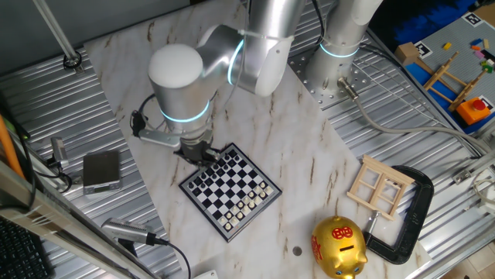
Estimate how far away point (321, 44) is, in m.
1.093
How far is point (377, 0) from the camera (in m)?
0.910
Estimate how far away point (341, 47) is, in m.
1.046
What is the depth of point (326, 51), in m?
1.086
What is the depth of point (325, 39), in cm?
106.0
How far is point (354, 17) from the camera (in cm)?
93.8
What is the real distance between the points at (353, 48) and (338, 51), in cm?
4.6
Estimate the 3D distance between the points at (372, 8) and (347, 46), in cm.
13.4
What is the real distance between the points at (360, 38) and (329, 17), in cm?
11.0
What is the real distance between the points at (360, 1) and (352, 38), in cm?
14.7
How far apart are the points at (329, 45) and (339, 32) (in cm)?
6.2
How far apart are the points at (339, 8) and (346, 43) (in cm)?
11.6
